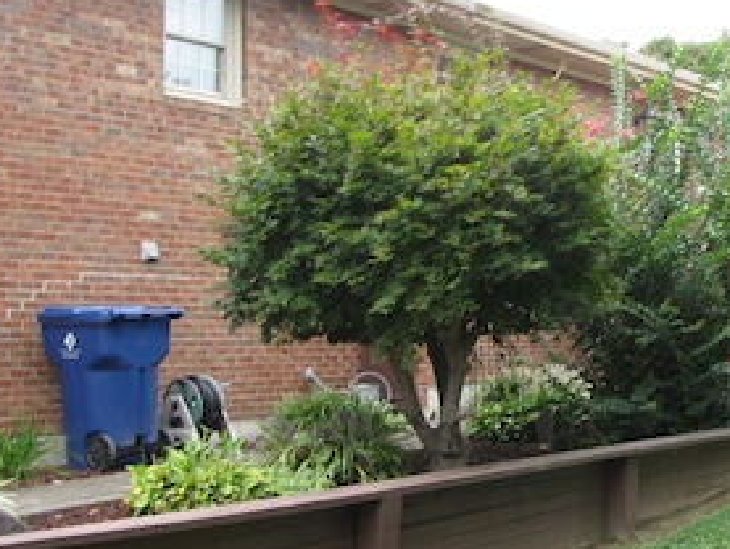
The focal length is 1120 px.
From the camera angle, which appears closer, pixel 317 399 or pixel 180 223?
pixel 317 399

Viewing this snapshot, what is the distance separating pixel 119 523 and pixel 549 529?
2.74m

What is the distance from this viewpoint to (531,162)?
5.59 meters

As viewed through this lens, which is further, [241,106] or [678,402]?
[241,106]

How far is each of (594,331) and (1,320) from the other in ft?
13.7

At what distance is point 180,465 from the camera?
517 cm

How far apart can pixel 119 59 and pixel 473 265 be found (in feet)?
15.2

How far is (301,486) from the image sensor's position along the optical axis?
5335mm

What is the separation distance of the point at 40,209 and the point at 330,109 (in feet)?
11.8

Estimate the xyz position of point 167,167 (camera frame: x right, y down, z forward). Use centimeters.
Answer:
(-155, -84, 929)

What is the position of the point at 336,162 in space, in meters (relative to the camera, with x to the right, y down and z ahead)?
(-0.13, -0.54, 5.62)

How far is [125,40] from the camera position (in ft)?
30.0

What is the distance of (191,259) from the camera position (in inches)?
369

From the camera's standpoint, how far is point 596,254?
5965 mm

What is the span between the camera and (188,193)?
9.38 m

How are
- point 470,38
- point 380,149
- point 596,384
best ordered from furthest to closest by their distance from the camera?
point 470,38, point 596,384, point 380,149

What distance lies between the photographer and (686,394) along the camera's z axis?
7597 mm

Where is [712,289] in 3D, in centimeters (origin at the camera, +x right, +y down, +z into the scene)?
(241, 10, 755)

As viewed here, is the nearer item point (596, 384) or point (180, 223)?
point (596, 384)

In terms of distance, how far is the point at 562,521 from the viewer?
6.19 meters

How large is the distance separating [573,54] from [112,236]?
18.5ft

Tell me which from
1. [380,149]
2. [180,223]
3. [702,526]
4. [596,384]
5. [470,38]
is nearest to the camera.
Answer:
[380,149]

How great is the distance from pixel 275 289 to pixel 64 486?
235 cm
